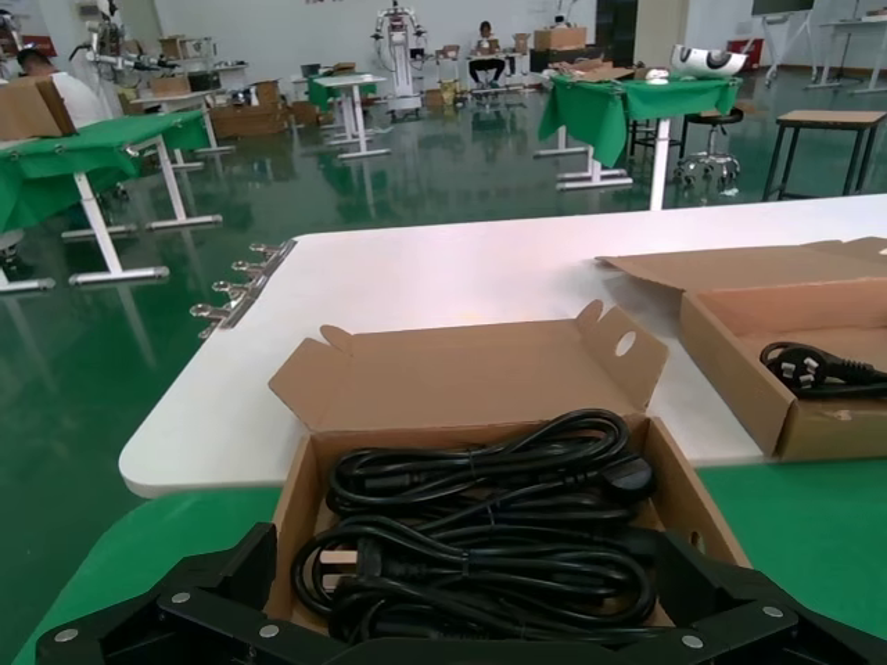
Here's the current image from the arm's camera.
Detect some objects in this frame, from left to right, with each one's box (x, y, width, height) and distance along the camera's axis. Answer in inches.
- green tablecloth: [0, 111, 208, 122]; 106.0 in
- closed cardboard box: [0, 76, 76, 65]; 107.2 in
- green tablecloth: [14, 460, 873, 205]; 13.4 in
- closed cardboard box: [151, 76, 40, 21]; 228.6 in
- metal binder clip: [190, 303, 40, 20]; 27.7 in
- closed cardboard box: [211, 105, 79, 34]; 245.9 in
- metal binder clip: [231, 260, 34, 18]; 32.1 in
- closed cardboard box: [255, 79, 25, 26]; 244.3 in
- open brown cardboard box: [266, 302, 481, 330]; 18.1 in
- coiled black power cable: [291, 410, 365, 234]; 13.1 in
- green tablecloth: [539, 76, 200, 90]; 106.8 in
- open brown cardboard box: [601, 238, 286, 222]; 20.4 in
- black round stool: [675, 108, 69, 80]; 135.4 in
- coiled black power cable: [759, 341, 128, 58]; 17.0 in
- wooden stool: [762, 111, 125, 90]; 88.5 in

